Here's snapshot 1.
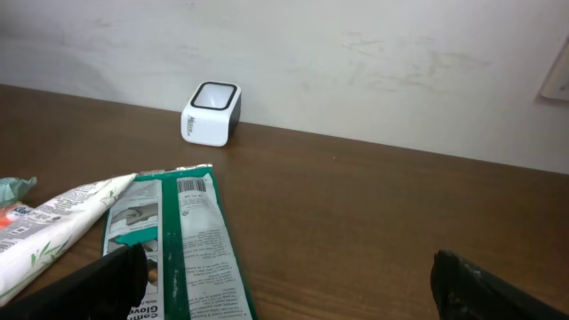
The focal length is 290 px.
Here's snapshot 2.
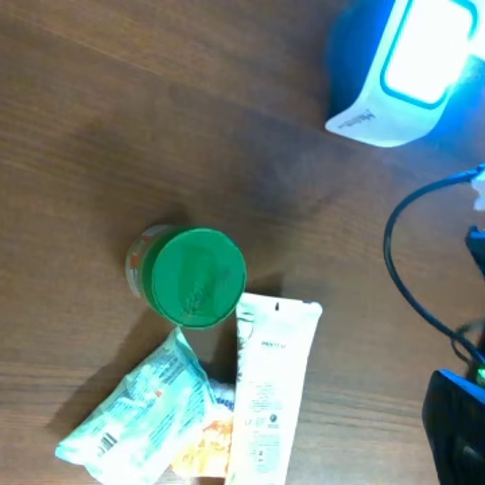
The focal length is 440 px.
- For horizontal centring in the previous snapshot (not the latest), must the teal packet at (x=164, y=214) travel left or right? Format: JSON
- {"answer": "right"}
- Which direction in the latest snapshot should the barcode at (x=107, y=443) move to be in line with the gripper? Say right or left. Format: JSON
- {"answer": "right"}
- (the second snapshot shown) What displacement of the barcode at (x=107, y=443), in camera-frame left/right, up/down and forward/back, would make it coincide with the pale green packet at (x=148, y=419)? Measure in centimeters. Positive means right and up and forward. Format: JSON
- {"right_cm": 3.1, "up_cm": 1.7, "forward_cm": 0.4}
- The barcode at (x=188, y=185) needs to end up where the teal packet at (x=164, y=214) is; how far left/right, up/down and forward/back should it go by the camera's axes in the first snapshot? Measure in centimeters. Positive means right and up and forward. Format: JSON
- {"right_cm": -1.1, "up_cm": -3.0, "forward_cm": -5.7}
